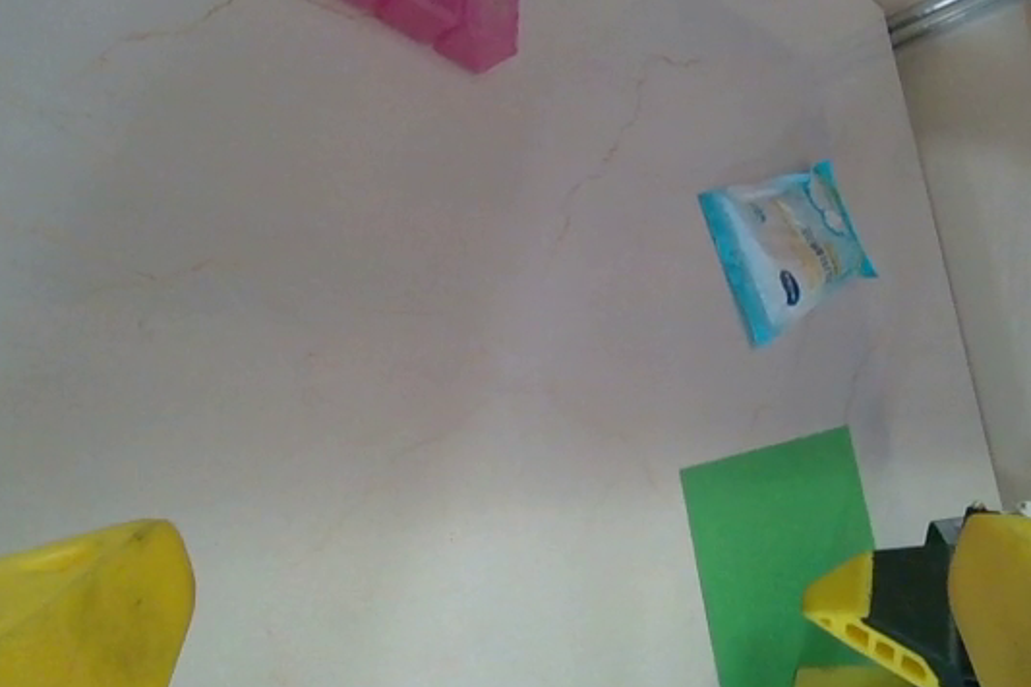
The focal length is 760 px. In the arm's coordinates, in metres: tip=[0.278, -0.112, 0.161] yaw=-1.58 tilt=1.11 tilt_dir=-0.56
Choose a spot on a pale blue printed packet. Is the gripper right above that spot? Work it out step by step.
Pale blue printed packet: pixel (790, 246)
Spot straight below the gripper: (138, 586)
Offset right in the picture ≈ 0.335 m
Offset up in the picture ≈ 0.202 m
Picture right, in the arm's axes = (cos(yaw), sin(yaw)) = (cos(-1.58), sin(-1.58)) = (-0.009, -1.000)
Picture up, in the arm's axes = (-sin(yaw), cos(yaw)) = (1.000, -0.009)
Move = offset right · picture right + offset up · picture up = 0.335 · (-0.009, -1.000) + 0.202 · (1.000, -0.009) = (0.199, -0.337) m
Target = tip + move = (0.278, -0.112) + (0.199, -0.337) = (0.477, -0.449) m
Length of the move = √(0.199² + (-0.337)²) = 0.391 m
Lined up (within 0.02 m)? 0.391 ≥ 0.02, so no
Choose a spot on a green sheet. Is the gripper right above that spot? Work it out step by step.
Green sheet: pixel (776, 511)
Spot straight below the gripper: (138, 586)
Offset right in the picture ≈ 0.316 m
Offset up in the picture ≈ 0.043 m
Picture right, in the arm's axes = (cos(yaw), sin(yaw)) = (cos(-1.58), sin(-1.58)) = (-0.009, -1.000)
Picture up, in the arm's axes = (-sin(yaw), cos(yaw)) = (1.000, -0.009)
Move = offset right · picture right + offset up · picture up = 0.316 · (-0.009, -1.000) + 0.043 · (1.000, -0.009) = (0.040, -0.316) m
Target = tip + move = (0.278, -0.112) + (0.040, -0.316) = (0.318, -0.428) m
Length of the move = √(0.040² + (-0.316)²) = 0.319 m
Lined up (within 0.02 m)? 0.319 ≥ 0.02, so no
